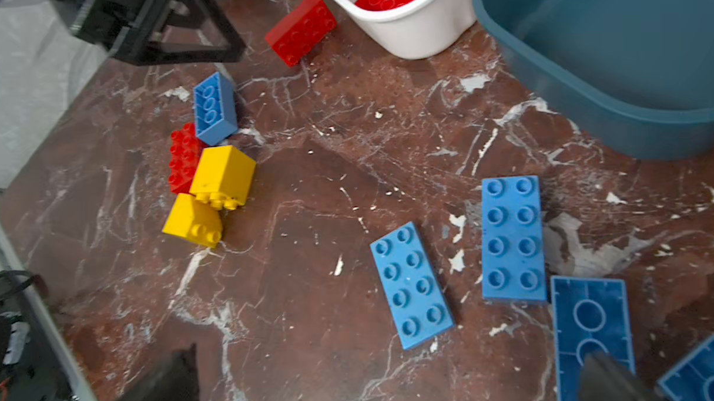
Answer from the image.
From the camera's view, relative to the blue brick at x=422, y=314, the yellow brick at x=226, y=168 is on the left.
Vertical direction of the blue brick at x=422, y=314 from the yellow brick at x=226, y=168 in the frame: down
